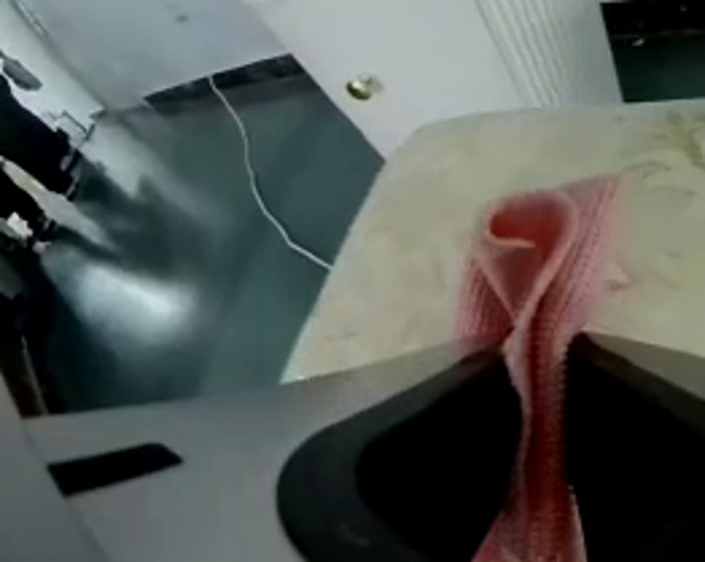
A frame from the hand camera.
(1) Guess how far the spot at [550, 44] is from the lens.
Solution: approximately 32.3 cm
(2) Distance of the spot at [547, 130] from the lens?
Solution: approximately 14.9 cm
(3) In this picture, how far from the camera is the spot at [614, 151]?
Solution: approximately 12.4 cm
